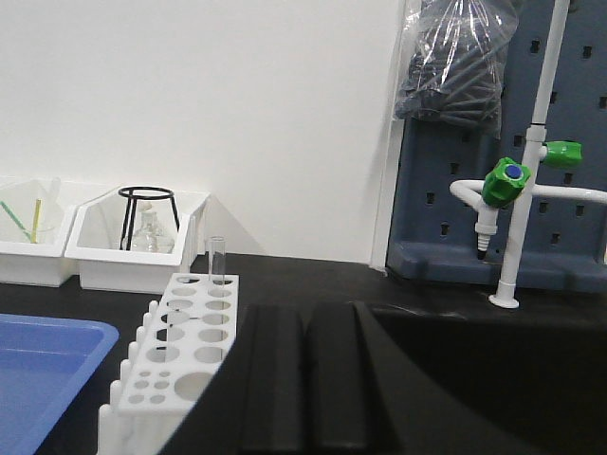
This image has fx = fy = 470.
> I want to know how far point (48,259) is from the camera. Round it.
approximately 65 centimeters
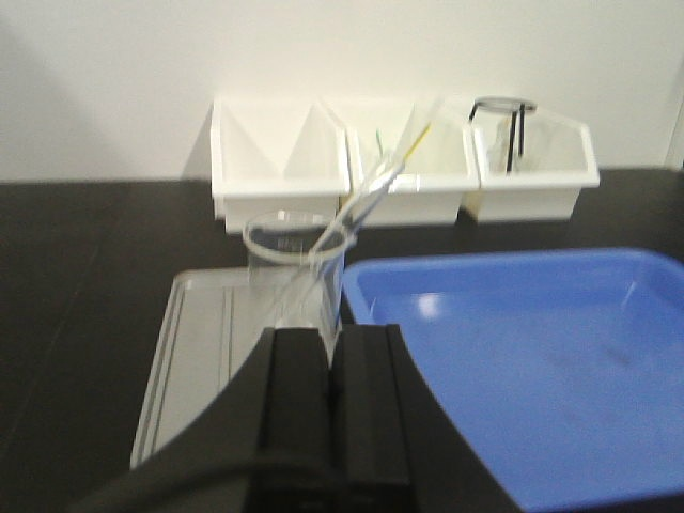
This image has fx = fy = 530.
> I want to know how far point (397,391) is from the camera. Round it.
approximately 9 centimeters
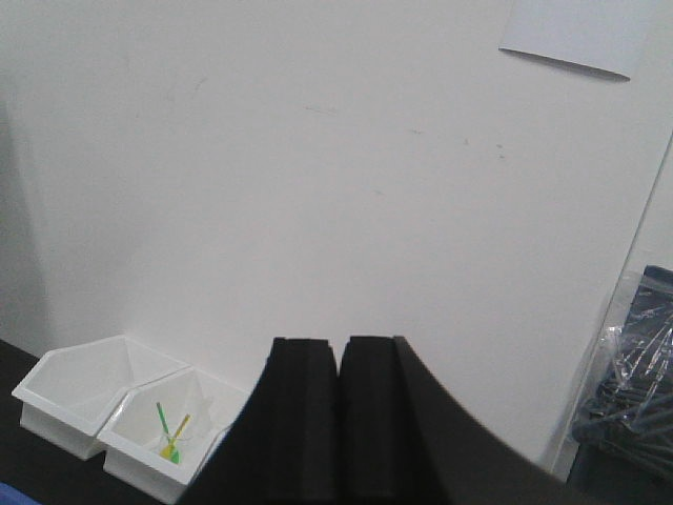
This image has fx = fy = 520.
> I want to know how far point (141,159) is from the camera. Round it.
approximately 103 centimeters
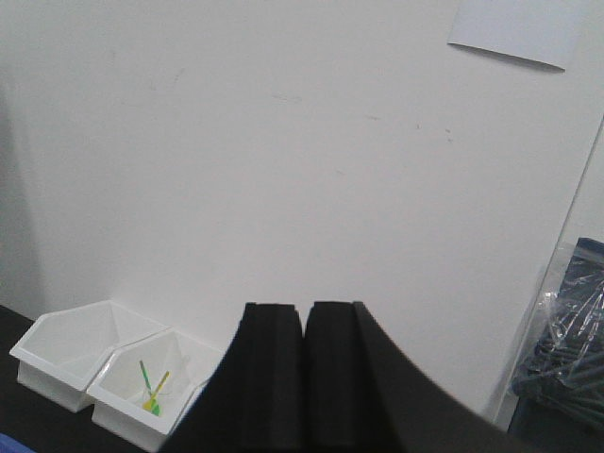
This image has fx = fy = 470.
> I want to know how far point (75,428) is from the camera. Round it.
approximately 75 centimeters
